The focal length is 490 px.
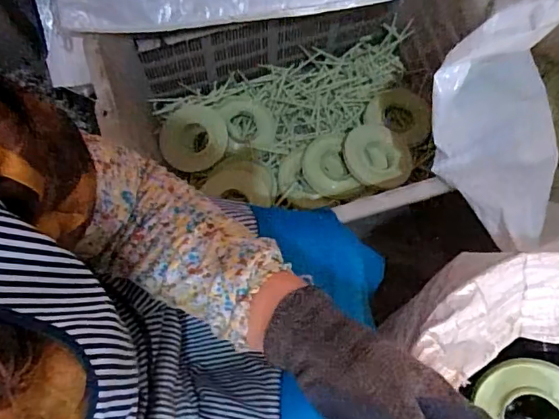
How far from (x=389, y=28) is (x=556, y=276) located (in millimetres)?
637

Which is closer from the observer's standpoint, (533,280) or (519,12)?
(533,280)

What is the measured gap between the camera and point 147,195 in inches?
15.09

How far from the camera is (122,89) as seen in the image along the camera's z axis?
0.91 metres

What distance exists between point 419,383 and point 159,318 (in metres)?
0.26

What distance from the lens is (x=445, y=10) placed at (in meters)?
0.93

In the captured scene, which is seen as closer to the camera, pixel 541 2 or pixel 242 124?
pixel 541 2

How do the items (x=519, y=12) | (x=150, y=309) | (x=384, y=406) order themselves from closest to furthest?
(x=384, y=406) < (x=150, y=309) < (x=519, y=12)

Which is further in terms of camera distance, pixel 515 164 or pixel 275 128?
pixel 275 128

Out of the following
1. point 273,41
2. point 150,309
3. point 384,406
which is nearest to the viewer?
point 384,406

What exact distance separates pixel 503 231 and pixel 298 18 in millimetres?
513

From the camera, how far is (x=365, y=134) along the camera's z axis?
37.10 inches

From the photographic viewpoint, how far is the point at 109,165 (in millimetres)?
356

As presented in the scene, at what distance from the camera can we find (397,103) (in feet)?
3.28

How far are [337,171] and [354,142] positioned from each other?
0.07m

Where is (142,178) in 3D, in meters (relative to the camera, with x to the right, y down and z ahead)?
(-0.111, -0.025, 0.395)

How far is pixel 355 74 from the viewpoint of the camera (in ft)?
3.44

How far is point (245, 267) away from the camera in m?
0.34

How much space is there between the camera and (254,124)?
1.02 m

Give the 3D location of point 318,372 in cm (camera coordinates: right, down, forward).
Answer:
(2.4, 10.1, 30.8)

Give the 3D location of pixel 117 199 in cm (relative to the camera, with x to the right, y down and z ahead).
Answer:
(-12.0, -0.8, 36.0)

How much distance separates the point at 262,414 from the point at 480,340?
0.26 meters

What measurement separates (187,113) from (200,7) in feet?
0.71
